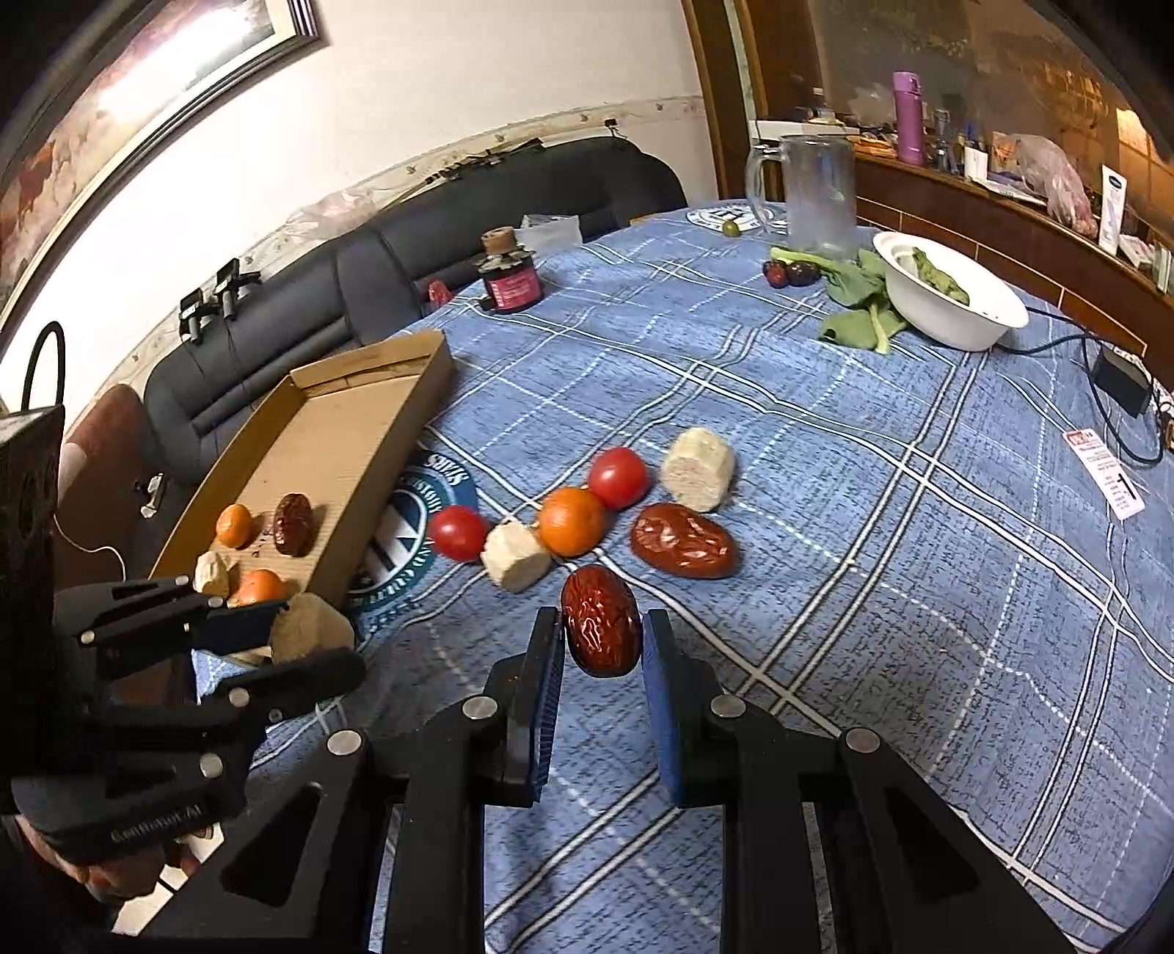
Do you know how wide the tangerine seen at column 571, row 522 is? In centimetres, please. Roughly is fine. 3 centimetres
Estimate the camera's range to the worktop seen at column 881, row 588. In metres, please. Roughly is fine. 0.17 metres
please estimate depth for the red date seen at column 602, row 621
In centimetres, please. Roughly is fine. 12 centimetres
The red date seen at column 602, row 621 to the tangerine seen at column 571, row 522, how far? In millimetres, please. 92 millimetres
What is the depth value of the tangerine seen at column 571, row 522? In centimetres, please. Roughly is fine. 20 centimetres
